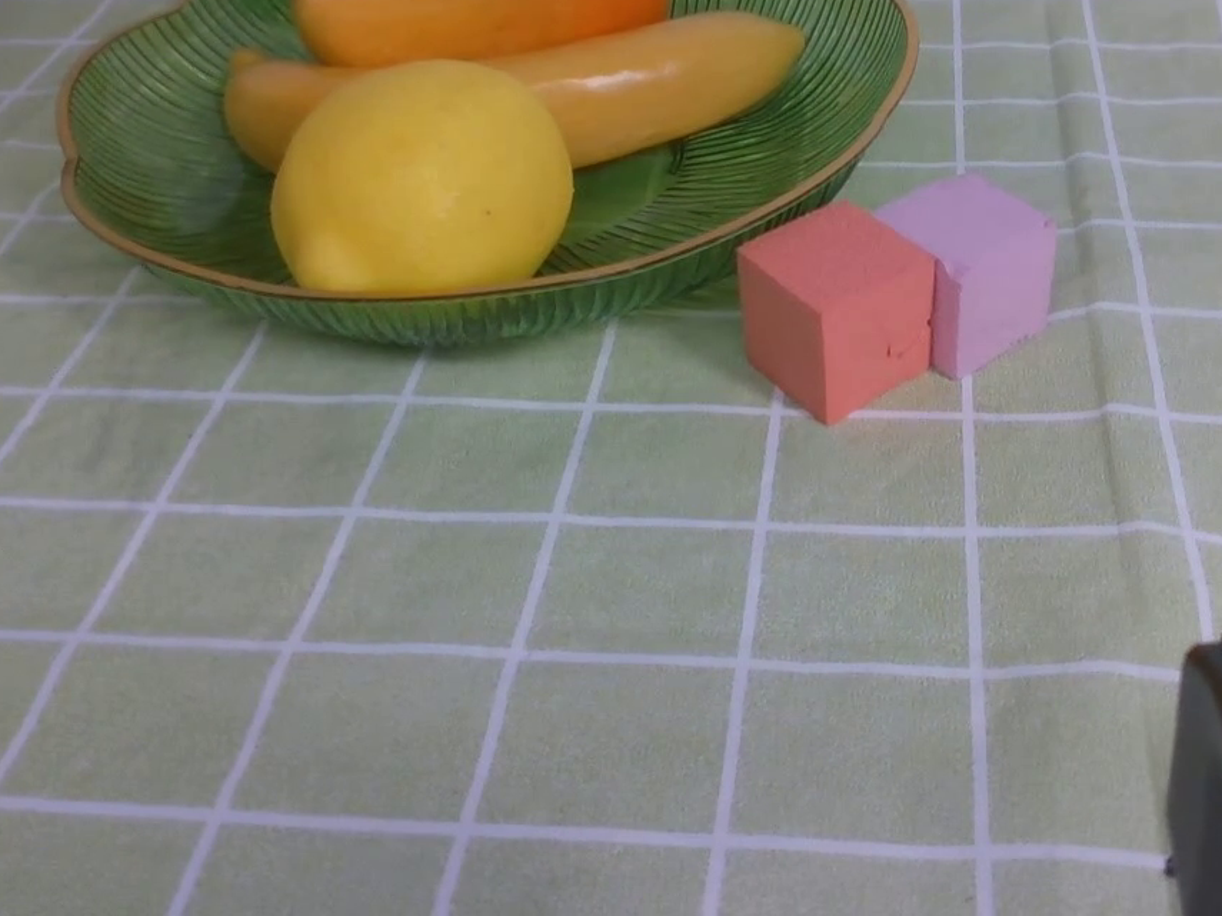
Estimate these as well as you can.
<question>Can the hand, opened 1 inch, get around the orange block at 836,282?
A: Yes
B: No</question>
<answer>B</answer>
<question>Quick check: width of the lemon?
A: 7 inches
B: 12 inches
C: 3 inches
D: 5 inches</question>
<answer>C</answer>
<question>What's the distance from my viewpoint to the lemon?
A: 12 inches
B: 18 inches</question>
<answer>A</answer>
